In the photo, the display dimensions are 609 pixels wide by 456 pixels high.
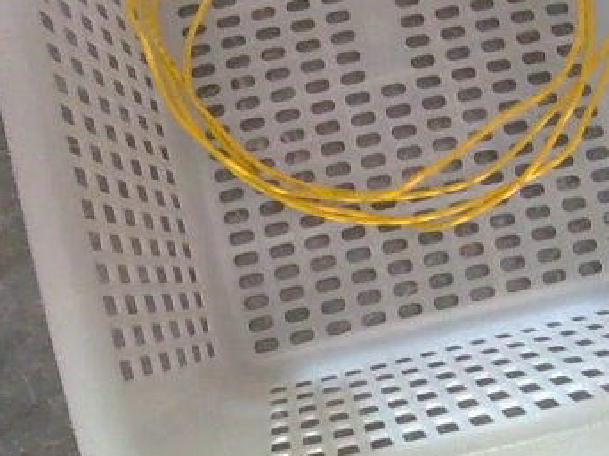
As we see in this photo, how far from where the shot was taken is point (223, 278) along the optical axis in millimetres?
299

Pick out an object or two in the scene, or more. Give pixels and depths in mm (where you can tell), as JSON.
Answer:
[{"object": "thin yellow cables", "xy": [326, 198]}, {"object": "white perforated plastic basket", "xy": [460, 389], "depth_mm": 239}]

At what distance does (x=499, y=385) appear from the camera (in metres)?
0.23

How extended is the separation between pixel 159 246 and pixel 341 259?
0.263ft

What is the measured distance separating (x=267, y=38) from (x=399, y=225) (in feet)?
0.35

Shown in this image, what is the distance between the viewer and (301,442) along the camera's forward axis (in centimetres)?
22.1

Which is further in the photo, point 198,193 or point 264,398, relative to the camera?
point 198,193

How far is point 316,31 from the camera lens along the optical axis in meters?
0.31

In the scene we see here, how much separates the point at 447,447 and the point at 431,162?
0.14m

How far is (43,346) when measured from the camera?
302 mm

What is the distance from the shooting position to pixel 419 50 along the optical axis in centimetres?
31.2

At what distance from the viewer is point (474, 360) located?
10.21 inches

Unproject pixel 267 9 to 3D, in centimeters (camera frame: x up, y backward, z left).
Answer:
(9.7, -31.8, 1.6)

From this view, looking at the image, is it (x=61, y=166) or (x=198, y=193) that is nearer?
(x=61, y=166)

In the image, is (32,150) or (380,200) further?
(380,200)

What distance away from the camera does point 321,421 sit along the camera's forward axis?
0.773ft

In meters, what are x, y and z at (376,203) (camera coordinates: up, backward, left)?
(0.010, -0.307, -0.031)

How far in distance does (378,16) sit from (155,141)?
0.373 ft
